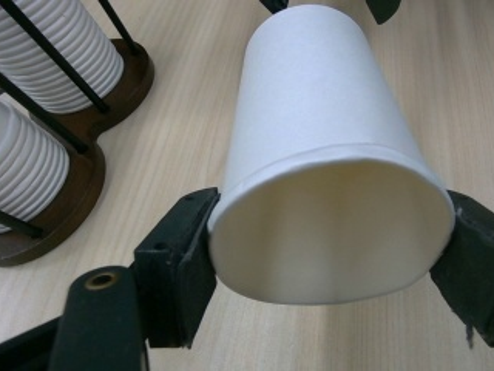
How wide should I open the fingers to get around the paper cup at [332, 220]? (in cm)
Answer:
5.1
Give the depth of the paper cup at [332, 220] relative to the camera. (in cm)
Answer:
7.4
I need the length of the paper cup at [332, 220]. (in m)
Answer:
0.076
